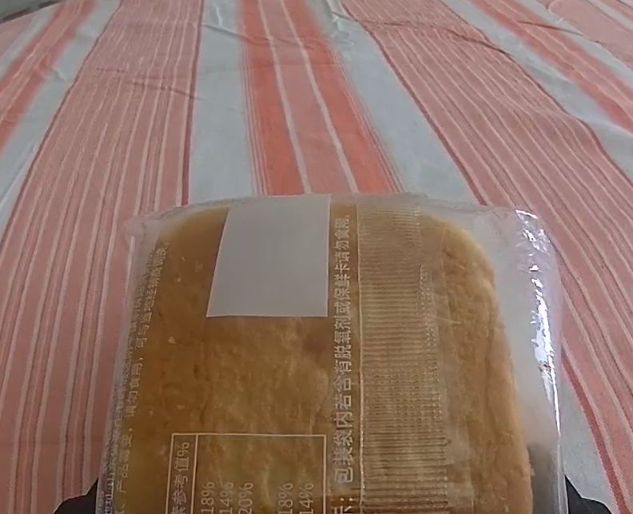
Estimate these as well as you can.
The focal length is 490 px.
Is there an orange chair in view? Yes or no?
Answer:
no
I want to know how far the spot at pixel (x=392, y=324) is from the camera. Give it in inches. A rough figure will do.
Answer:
3
